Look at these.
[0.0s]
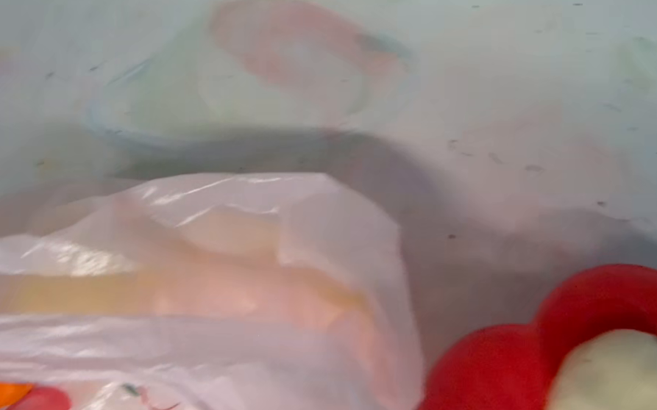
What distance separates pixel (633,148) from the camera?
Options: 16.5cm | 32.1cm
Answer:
32.1cm
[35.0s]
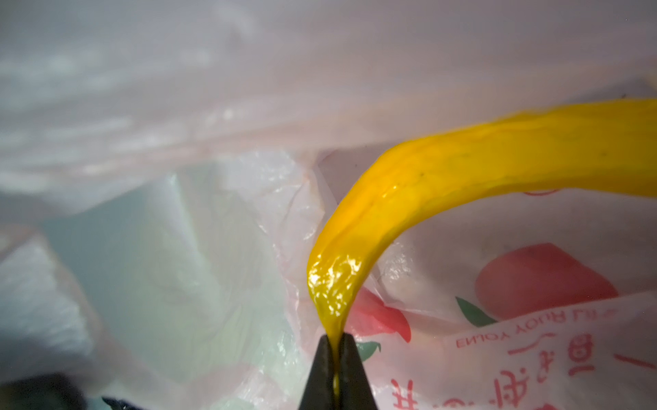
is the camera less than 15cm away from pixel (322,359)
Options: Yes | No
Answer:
Yes
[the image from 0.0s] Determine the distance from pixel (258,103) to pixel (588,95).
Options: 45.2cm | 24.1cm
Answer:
24.1cm
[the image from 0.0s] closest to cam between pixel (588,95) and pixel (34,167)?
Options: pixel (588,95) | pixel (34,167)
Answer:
pixel (588,95)
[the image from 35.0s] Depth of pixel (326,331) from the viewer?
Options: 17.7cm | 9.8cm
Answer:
9.8cm
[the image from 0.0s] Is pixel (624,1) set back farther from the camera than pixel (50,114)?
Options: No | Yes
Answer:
No
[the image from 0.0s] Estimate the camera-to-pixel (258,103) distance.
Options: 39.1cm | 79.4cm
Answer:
39.1cm
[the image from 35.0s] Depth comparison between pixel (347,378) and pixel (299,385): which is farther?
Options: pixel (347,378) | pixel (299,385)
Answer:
pixel (299,385)
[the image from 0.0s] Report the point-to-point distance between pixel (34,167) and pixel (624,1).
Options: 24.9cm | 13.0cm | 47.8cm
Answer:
47.8cm
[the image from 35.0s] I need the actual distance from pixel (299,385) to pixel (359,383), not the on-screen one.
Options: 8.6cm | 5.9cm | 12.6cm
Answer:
12.6cm
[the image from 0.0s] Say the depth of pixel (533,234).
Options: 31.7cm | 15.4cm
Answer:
31.7cm
